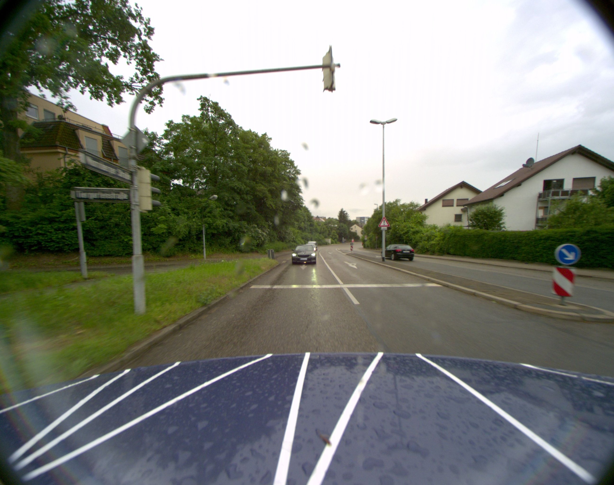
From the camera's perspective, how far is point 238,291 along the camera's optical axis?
7334mm

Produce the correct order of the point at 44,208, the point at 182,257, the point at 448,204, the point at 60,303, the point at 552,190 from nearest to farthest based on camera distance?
the point at 60,303, the point at 44,208, the point at 182,257, the point at 552,190, the point at 448,204

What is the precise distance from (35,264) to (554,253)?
101 ft

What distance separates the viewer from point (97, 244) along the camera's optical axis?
14.7 meters

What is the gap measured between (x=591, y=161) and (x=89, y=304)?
42.1m

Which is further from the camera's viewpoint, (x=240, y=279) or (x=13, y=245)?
(x=13, y=245)

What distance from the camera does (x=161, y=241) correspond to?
57.4ft

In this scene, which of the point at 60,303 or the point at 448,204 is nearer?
the point at 60,303

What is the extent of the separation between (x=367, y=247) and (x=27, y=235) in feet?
184

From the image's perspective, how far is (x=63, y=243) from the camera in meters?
13.5

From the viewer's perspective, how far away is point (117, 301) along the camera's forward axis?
4.74 m

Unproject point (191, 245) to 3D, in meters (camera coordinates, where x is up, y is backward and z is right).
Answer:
(-0.06, -19.88, -10.72)

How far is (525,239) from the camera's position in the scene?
14.6m

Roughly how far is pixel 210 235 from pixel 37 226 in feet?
35.4

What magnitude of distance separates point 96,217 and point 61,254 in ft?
9.83

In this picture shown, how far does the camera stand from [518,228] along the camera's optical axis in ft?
86.1

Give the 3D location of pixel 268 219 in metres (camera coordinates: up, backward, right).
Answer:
(3.95, -33.02, -6.02)

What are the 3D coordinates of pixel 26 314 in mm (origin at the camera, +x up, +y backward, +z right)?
(-1218, -3800, -4960)

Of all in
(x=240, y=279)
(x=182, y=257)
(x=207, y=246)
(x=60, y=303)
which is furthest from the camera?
(x=207, y=246)

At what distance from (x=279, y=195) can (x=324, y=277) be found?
2180 centimetres

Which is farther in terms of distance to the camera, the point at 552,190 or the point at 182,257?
the point at 552,190

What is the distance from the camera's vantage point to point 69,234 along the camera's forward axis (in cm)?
1358

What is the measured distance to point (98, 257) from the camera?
14978mm
